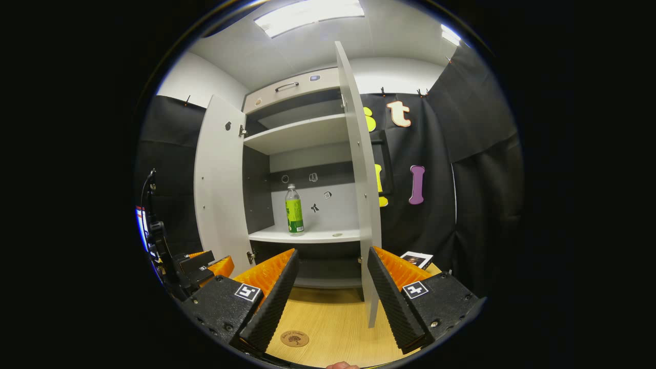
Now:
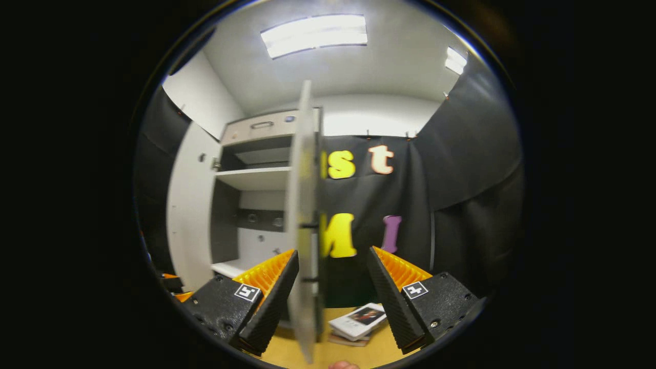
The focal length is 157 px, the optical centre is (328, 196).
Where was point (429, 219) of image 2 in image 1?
[449, 170]
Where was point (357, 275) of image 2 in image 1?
[391, 226]
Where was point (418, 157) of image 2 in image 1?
[432, 112]
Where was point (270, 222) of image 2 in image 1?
[305, 179]
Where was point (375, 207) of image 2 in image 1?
[401, 158]
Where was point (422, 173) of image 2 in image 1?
[437, 128]
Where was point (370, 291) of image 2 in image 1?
[404, 242]
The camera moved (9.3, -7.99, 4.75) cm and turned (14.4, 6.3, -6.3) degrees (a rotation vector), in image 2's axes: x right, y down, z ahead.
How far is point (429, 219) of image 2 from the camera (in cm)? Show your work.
Match in image 1: (449, 170)
Lens distortion: too large to triangulate
Depth by eye ≈ 91.1 cm
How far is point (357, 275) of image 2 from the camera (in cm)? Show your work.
Match in image 1: (391, 226)
Lens distortion: too large to triangulate
Depth by eye ≈ 86.1 cm
